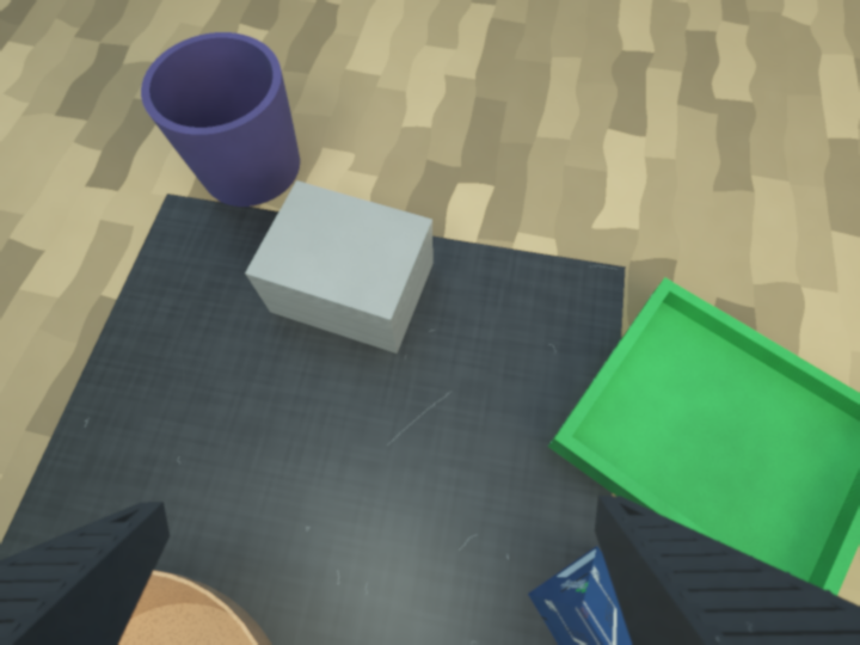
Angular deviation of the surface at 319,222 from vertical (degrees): 90°
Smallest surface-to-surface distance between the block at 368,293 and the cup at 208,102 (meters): 0.027 metres
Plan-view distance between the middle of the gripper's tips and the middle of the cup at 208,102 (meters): 0.226 metres
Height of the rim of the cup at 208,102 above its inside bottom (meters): 0.058 metres
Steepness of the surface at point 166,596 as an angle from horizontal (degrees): 70°
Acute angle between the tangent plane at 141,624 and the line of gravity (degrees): 90°
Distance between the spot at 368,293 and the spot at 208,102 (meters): 0.159 metres
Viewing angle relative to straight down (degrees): 24°
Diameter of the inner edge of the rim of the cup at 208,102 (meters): 0.059 metres
